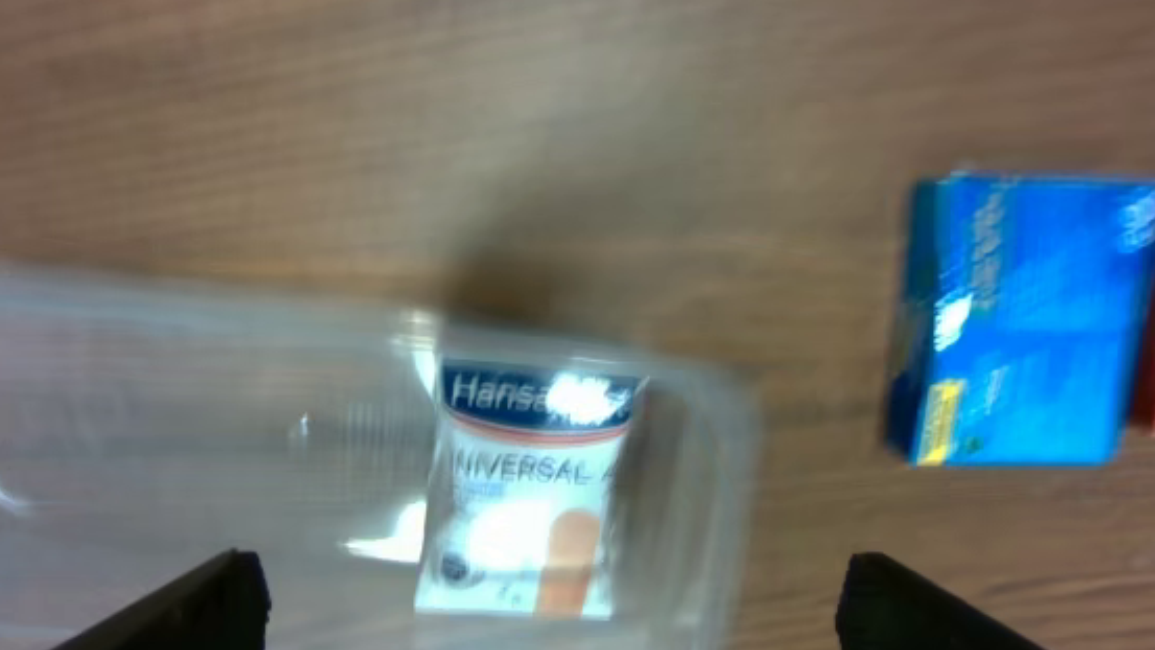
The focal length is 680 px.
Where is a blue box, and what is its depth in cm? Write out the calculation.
Position in the image: (1034, 247)
Endpoints: (1012, 463), (1041, 176)
Size in the image = √((1041 - 1012)² + (463 - 176)²) = 288 px
Actual size ≈ 11.1 cm
Depth = focal length · actual size / size in the image = 680 · 11.1 / 288 = 26.2 cm
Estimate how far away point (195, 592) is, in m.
0.079
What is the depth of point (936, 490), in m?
0.302
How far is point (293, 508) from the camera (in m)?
0.301
